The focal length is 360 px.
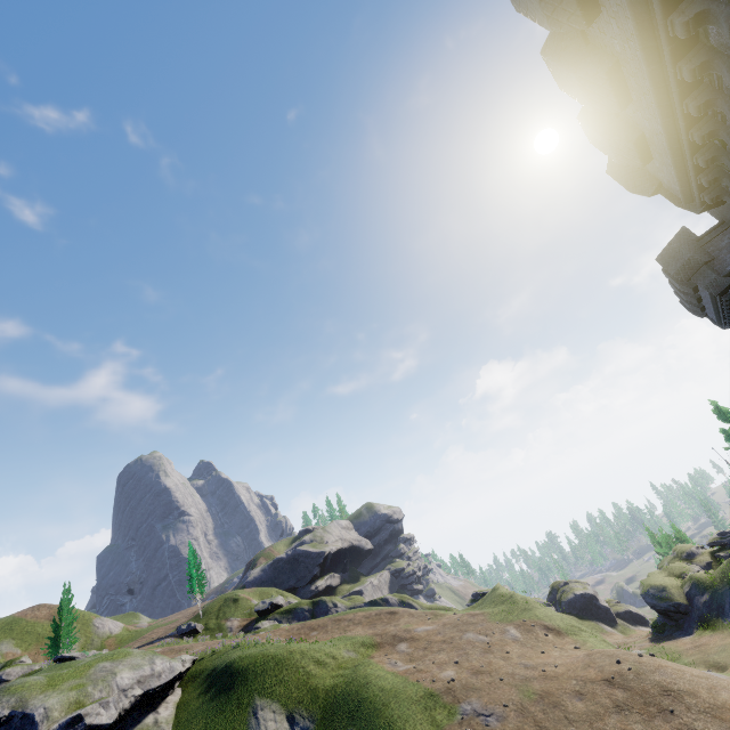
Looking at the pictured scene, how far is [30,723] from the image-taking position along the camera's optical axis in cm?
2038

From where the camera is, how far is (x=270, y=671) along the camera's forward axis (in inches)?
993

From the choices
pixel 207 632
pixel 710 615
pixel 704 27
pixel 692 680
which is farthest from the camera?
pixel 207 632

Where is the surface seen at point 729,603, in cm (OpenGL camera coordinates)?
(2446, -1604, -2450)

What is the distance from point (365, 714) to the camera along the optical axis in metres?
20.1

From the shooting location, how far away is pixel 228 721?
2252 centimetres

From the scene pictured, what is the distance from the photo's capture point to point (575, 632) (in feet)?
78.7

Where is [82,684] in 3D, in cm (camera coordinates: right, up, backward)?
(-1802, -2042, -2330)

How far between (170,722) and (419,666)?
17.3 m

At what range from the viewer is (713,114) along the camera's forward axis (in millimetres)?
6973

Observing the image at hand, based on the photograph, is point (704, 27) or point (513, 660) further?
point (513, 660)

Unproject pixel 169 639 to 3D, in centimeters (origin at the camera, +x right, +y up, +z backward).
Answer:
(-2504, -3511, -4672)

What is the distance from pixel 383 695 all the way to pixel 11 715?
2109 centimetres

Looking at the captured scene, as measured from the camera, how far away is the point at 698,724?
13.6 meters

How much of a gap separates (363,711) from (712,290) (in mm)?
28342

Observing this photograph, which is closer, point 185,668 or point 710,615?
point 710,615

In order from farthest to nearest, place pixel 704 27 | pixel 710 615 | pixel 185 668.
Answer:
pixel 185 668 > pixel 710 615 > pixel 704 27

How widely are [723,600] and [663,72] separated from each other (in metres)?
34.3

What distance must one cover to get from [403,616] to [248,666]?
13.8 m

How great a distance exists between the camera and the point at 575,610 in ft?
142

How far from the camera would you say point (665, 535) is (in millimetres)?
58750

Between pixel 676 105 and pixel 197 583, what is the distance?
217ft

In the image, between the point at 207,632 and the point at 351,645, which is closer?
the point at 351,645
